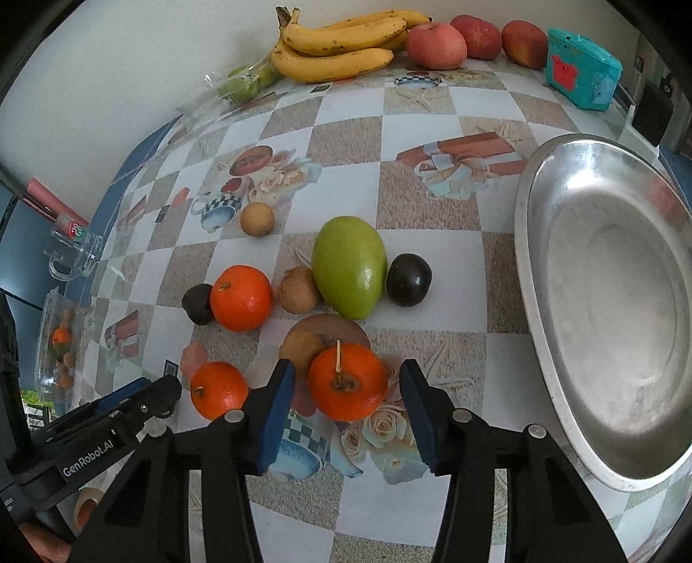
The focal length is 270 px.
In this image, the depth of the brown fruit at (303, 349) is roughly 130 millimetres.
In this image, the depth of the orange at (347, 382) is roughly 107 millimetres.
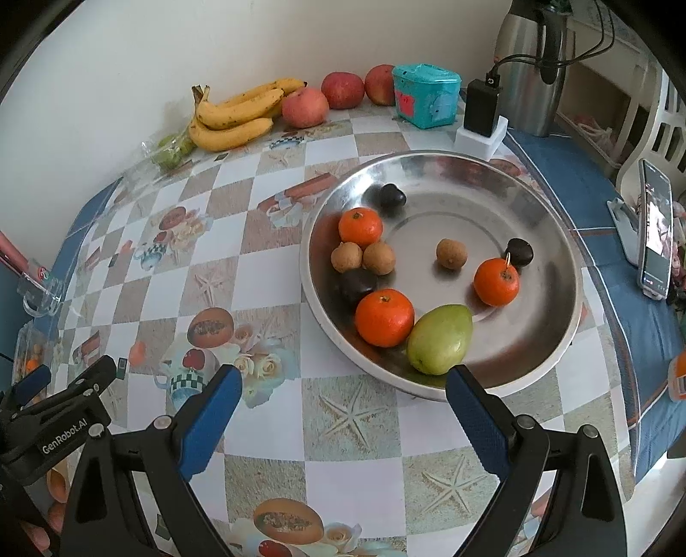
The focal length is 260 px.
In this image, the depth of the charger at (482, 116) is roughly 223 millimetres.
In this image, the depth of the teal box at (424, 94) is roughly 258 millimetres.
